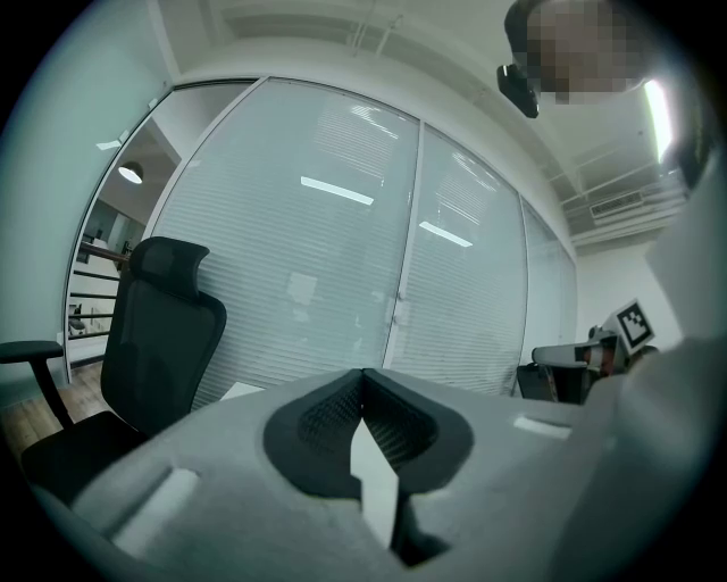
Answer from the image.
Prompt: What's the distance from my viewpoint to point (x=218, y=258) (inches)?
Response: Close to 20.0 inches.

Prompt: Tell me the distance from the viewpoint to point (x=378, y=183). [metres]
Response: 0.708 metres, roughly.

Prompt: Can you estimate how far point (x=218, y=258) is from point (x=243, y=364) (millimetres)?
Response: That's roughly 391 millimetres.

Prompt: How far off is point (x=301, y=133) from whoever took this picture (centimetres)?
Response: About 62.6 centimetres.

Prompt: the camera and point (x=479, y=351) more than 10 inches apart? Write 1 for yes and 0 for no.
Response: 1

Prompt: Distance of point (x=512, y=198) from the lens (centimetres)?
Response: It's roughly 108.2 centimetres from the lens.

